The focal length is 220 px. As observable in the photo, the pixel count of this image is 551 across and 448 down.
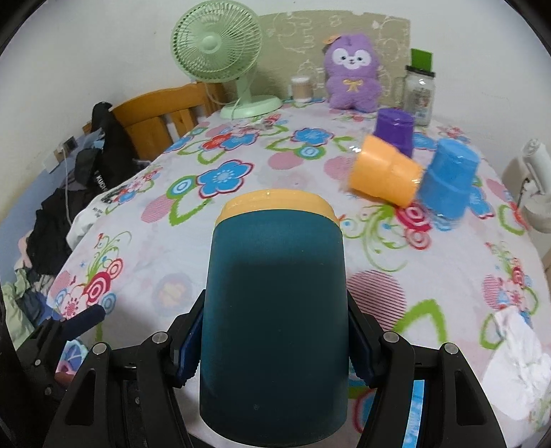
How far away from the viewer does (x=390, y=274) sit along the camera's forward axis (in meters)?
0.17

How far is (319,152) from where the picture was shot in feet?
1.07

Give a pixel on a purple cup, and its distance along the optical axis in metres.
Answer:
(395, 130), 0.229 metres

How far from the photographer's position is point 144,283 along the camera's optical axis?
0.20m

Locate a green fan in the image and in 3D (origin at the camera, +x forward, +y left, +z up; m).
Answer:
[220,53], at (0.359, 0.117, 0.369)

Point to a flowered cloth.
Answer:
(190, 246)

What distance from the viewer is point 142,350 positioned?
2.37 inches

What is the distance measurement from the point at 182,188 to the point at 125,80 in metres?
0.81

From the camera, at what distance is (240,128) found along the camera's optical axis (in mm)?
450

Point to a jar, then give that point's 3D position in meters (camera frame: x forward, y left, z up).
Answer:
(420,93), at (0.343, -0.317, 0.295)

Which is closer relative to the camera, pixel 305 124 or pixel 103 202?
pixel 305 124

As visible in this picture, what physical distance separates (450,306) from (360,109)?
1.582 ft

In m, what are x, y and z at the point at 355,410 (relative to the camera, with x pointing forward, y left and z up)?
(0.100, -0.054, -0.124)

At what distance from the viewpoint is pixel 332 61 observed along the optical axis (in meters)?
0.42

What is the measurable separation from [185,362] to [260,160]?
11.95 inches

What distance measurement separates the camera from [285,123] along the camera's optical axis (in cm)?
43.3

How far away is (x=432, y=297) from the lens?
0.480 ft

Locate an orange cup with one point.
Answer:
(384, 171)

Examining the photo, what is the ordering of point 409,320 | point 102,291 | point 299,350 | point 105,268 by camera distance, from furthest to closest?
1. point 105,268
2. point 102,291
3. point 409,320
4. point 299,350

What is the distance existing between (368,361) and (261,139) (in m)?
0.39

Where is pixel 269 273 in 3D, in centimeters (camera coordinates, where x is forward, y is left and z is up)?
(7.8, 0.2, -1.8)

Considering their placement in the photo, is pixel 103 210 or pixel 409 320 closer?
pixel 409 320

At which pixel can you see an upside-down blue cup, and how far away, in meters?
(448, 182), 0.170 meters
